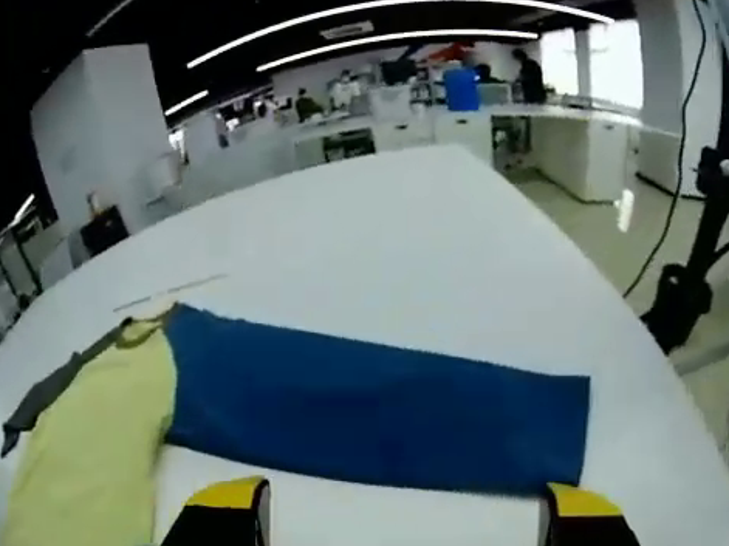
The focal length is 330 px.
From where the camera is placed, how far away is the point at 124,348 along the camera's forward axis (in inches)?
13.49

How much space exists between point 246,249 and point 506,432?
0.462 meters

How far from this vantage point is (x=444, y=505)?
0.441 feet

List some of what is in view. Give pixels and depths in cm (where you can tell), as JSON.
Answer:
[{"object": "table", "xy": [395, 215], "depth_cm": 48.1}, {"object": "blue sleeve", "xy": [370, 409], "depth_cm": 19.9}, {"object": "dark stand", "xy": [722, 231]}]

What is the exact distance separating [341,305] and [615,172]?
2822 mm

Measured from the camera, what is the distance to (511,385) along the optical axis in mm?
188

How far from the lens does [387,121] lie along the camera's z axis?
2.020 meters

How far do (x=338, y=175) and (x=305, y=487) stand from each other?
735mm

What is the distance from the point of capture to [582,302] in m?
0.241

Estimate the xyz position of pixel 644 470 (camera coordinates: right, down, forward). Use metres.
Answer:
(0.158, 0.103, 0.108)

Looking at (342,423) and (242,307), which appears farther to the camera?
(242,307)

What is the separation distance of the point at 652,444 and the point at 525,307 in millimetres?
155

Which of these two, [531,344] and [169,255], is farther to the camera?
[169,255]

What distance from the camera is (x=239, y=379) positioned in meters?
0.249

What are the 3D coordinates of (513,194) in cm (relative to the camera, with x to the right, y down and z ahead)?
(23.2, -13.5, 48.2)

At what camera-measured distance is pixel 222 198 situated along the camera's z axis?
3.260 feet

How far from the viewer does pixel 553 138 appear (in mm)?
2498

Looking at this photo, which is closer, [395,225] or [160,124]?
[395,225]
